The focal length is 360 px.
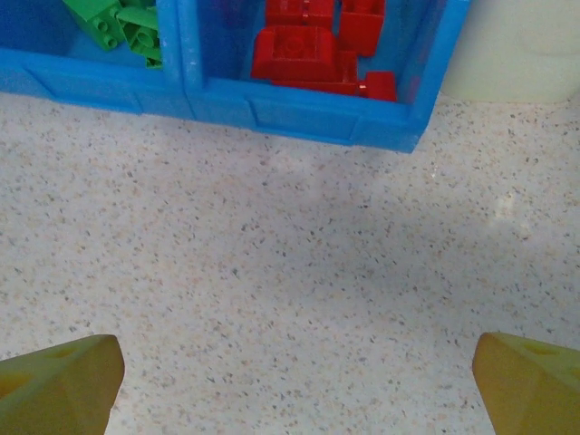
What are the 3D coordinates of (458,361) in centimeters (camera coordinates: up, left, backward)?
(-8.7, -10.3, -21.8)

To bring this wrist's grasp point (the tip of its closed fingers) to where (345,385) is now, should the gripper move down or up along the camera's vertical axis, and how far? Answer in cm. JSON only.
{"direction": "down", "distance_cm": 6.5}

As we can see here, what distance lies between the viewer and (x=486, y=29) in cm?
22.5

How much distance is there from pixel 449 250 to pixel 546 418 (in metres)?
0.184

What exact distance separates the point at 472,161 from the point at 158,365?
262mm

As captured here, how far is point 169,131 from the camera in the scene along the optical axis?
27.8 cm

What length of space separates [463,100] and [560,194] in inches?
3.98

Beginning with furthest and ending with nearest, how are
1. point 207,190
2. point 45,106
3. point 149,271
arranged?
point 45,106 > point 207,190 > point 149,271

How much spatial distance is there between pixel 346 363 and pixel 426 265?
84mm

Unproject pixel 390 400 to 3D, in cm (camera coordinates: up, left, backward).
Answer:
(-10.7, -5.9, -21.1)

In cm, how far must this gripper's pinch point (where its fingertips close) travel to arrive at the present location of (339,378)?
14.0

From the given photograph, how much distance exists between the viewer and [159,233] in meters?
0.249

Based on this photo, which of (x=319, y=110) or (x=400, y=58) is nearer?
(x=319, y=110)

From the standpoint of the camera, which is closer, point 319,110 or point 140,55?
point 319,110

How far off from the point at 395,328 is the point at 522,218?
0.123 m

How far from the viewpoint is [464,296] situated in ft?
0.759

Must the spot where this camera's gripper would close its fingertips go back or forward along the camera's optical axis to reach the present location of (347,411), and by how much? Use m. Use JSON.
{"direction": "forward", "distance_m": 0.116}

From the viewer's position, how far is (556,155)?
0.267m

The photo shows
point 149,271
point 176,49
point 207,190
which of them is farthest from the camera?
point 207,190

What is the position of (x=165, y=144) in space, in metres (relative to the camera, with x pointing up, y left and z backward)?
(0.059, 0.098, -0.274)

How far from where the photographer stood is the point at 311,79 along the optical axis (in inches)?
10.05

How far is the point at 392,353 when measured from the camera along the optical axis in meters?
0.220

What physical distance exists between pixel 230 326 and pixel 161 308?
47 mm

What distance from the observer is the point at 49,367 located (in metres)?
0.072

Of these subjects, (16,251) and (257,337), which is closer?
(257,337)

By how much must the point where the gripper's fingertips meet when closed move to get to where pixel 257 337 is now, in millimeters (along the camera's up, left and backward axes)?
(-39, 23, -132)

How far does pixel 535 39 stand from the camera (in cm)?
22.5
